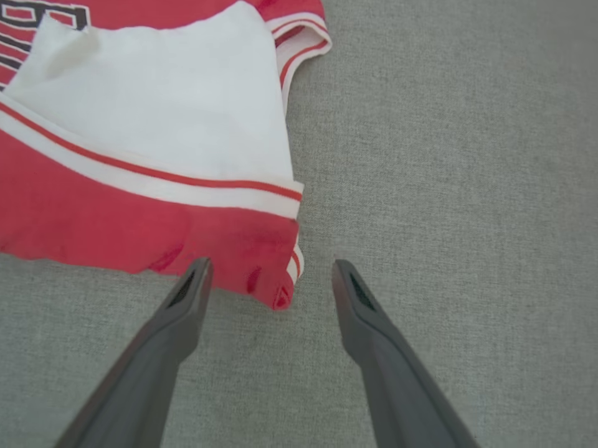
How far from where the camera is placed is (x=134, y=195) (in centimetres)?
13.1

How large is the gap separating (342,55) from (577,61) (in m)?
0.187

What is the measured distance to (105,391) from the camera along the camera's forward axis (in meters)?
0.057

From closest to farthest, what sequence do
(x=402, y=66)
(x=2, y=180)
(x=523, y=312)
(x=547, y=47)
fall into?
(x=2, y=180), (x=523, y=312), (x=402, y=66), (x=547, y=47)

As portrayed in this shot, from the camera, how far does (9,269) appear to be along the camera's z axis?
140mm

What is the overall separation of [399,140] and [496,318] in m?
0.110

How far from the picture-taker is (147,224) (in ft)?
0.437

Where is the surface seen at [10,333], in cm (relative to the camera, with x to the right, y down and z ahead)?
(-14.2, 5.4, 13.7)

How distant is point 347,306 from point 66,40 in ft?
0.574

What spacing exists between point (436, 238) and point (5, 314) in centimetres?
22.7

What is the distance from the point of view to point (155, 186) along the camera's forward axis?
0.132 metres

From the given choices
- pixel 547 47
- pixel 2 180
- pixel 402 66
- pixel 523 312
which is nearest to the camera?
pixel 2 180

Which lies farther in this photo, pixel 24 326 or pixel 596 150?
pixel 596 150

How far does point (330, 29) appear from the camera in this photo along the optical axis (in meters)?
0.198

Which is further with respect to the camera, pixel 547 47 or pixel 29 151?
pixel 547 47

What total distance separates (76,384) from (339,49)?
0.237 meters

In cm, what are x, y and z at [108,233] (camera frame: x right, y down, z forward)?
(-8.7, 0.4, 13.3)

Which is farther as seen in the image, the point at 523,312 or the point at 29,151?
the point at 523,312

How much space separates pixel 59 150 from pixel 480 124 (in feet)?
0.765

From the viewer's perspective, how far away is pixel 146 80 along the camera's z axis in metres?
0.148

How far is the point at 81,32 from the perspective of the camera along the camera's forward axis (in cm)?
13.9

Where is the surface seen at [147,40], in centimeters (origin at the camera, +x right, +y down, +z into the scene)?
(-8.0, -9.8, 15.4)

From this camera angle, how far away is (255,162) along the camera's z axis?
0.137 m
